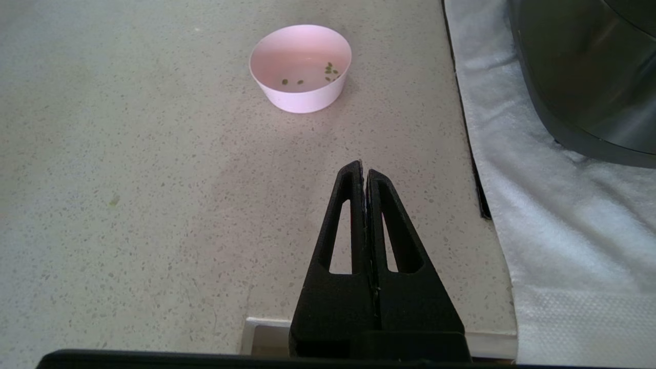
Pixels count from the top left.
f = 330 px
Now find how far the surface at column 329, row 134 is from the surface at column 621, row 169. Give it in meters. 0.313 m
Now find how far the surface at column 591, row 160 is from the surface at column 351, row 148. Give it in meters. 0.256 m
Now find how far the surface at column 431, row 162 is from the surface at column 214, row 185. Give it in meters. 0.242 m
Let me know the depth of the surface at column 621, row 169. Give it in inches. 13.6 in
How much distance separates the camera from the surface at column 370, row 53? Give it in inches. 18.7 in
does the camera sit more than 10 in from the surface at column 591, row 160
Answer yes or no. yes
